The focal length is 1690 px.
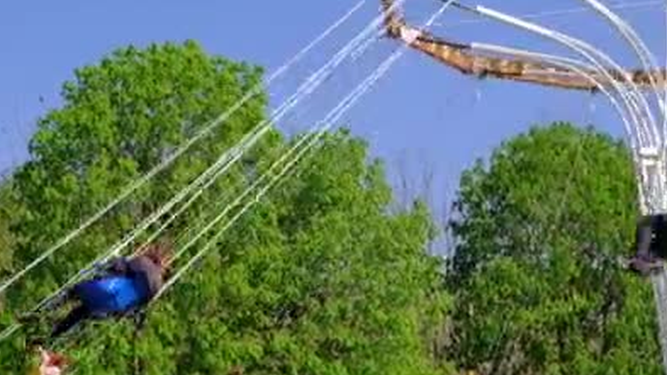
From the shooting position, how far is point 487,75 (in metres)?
25.0

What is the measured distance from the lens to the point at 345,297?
133 feet

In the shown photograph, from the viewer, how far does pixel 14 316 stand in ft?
126

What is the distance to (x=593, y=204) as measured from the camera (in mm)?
47071

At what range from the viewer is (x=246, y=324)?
39916mm

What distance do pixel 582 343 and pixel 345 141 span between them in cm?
912

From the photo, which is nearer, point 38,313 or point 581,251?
point 38,313

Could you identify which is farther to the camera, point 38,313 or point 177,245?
point 177,245

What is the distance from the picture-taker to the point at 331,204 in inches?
1629

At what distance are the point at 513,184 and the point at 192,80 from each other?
1136 cm

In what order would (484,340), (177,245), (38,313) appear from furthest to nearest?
(484,340)
(177,245)
(38,313)

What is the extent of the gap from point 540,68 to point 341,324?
16.4 m

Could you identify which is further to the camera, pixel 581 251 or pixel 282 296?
pixel 581 251

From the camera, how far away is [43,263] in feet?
129

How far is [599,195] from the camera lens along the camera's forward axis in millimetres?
47135

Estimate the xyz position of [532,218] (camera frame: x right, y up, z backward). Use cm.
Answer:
(561, -86, -4765)

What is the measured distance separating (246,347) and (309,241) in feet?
10.3

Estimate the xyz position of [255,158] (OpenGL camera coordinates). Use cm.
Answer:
(-189, 70, -4077)

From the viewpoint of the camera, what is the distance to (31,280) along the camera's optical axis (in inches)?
1534

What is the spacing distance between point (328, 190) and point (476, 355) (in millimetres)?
9508

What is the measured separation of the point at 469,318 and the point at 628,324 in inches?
219

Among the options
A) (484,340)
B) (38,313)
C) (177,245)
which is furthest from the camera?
(484,340)

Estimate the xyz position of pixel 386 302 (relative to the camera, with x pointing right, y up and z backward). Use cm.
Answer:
(128, -281, -4106)
